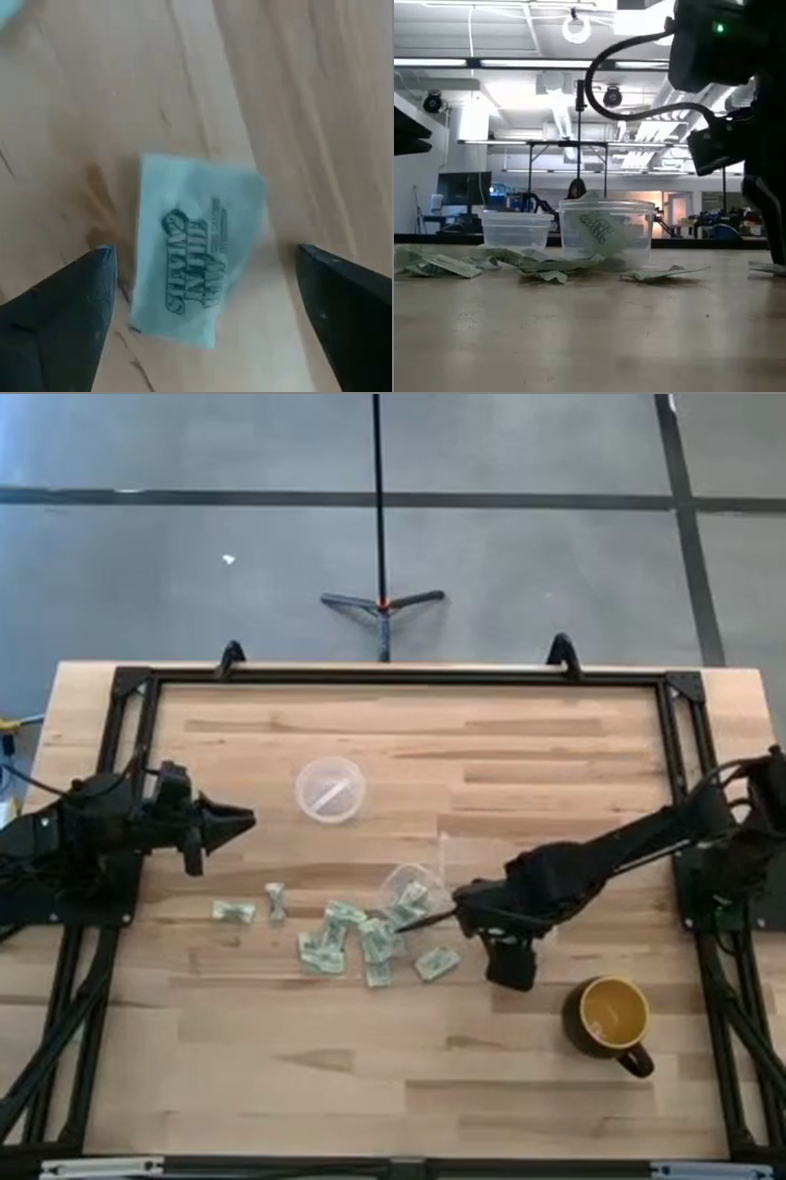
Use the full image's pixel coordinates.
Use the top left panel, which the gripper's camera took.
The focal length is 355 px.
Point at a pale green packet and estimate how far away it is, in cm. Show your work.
Position in the image: (194, 250)
Opposite edges: (134, 246), (249, 258)
Size in pixels = √((249 − 134)² + (258 − 246)²) = 116 px
Physical size ≈ 3.3 cm
Depth = focal length × physical size / size in pixels = 355 × 3.3 / 116 = 10.1 cm
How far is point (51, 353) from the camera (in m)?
0.064
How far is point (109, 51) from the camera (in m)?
0.092
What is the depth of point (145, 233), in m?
0.100
